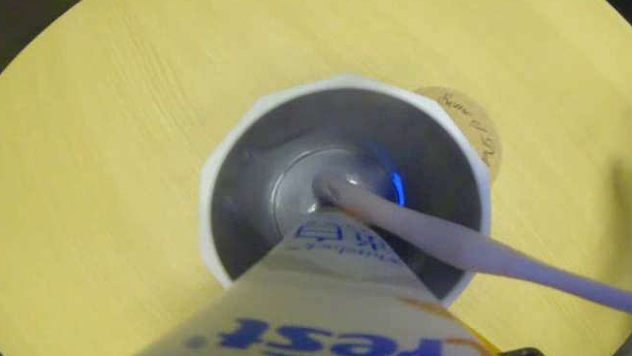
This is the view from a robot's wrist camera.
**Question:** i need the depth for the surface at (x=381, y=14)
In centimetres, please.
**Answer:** 22.3

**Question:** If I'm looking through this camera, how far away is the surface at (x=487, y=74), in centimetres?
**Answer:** 21.1

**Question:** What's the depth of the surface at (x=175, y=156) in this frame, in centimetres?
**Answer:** 20.2

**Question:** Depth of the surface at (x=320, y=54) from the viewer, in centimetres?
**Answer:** 21.5

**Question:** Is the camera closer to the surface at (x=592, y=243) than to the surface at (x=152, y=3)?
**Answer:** Yes

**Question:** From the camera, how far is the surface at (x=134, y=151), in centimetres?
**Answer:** 20.3

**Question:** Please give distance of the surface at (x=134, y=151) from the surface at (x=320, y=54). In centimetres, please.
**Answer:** 16.5

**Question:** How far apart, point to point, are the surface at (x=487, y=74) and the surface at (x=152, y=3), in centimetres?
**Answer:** 32.2

